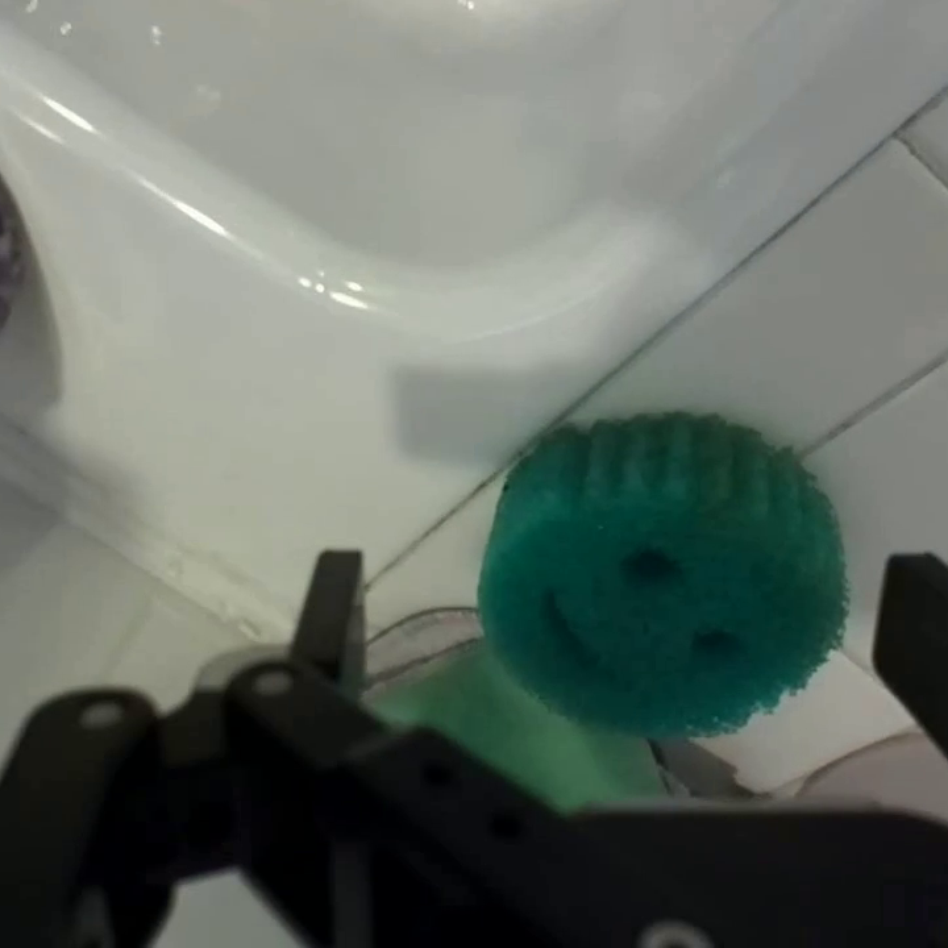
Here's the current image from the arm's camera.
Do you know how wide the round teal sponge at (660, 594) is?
around 9.4 cm
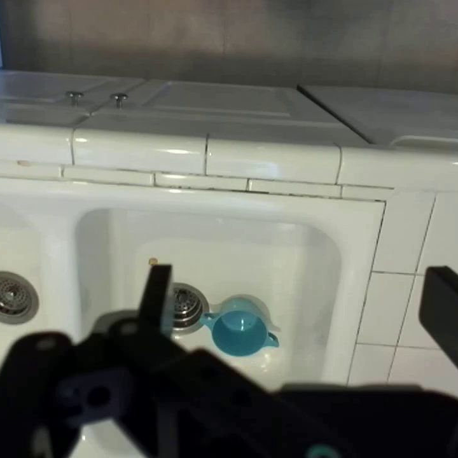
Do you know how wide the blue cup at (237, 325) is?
around 9.9 cm
